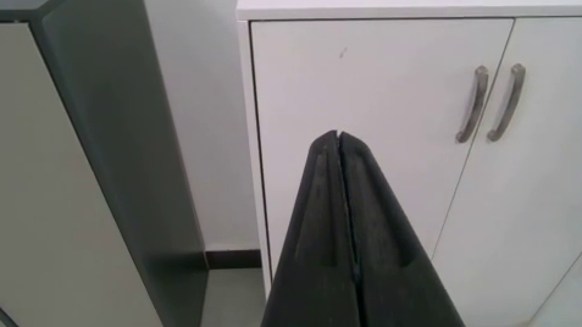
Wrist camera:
- From where this photo was taken, how far away is point 78,245?
- About 50.1 cm from the camera.
- From where this photo was taken, how far away is point 127,139?
- About 49.0 cm from the camera.
- From where this photo was taken, how far away is point 92,269?
- About 53.5 cm from the camera.
- From where this photo was taken, how far away is point 550,68?
- About 35.3 cm from the camera.
